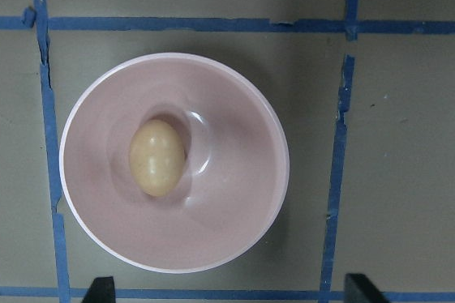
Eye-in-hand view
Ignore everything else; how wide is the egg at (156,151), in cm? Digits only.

4.2

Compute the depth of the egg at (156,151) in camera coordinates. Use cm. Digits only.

27.4

